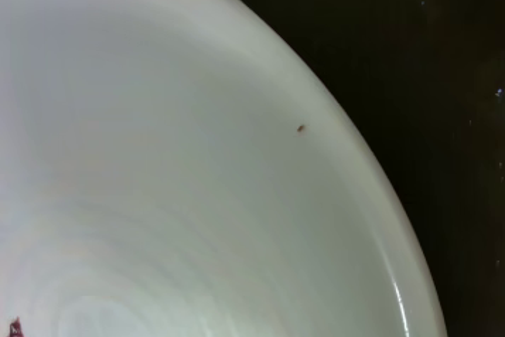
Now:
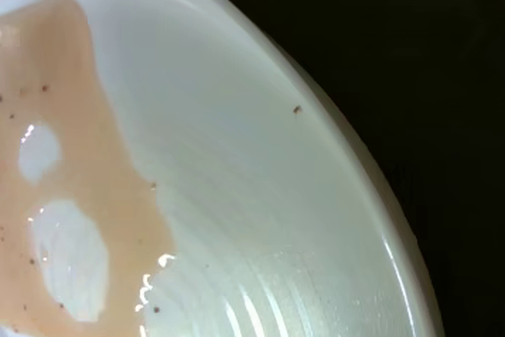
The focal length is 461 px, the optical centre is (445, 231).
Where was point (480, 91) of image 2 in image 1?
[438, 71]
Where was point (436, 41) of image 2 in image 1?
[394, 28]
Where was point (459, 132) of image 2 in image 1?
[421, 110]
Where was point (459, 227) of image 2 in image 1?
[427, 201]
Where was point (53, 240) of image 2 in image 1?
out of view
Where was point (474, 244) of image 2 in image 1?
[443, 216]
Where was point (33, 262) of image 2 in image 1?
out of view
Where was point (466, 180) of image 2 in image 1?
[431, 155]
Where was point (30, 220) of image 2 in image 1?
out of view
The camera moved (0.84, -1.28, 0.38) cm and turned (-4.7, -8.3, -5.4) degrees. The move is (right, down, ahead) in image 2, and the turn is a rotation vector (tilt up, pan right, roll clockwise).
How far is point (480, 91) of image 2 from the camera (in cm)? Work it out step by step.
Match in image 1: (438, 71)
Lens distortion: small
With the camera's turn undone = (438, 71) rotated by (4.7, 8.3, 5.4) degrees = (524, 29)
Parallax in y = 29 - 91 = -62 px
Pixels from centre = 29 - 231 = -202 px
Depth = (focal length · move down - pixels from centre · move ahead) / parallax = (461 · (-1.28) - (-202) · 0.38) / (-62) = (-590.08 - (-76.76)) / (-62) = -513.32 / (-62) = 8.3 cm
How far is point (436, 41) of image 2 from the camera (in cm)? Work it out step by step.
Match in image 1: (394, 28)
Lens distortion: small
With the camera's turn undone = (394, 28) rotated by (4.7, 8.3, 5.4) degrees = (482, -19)
Parallax in y = -19 - 41 = -60 px
Pixels from centre = -19 - 231 = -250 px
Depth = (focal length · move down - pixels from centre · move ahead) / parallax = (461 · (-1.28) - (-250) · 0.38) / (-60) = (-590.08 - (-95)) / (-60) = -495.08 / (-60) = 8.3 cm
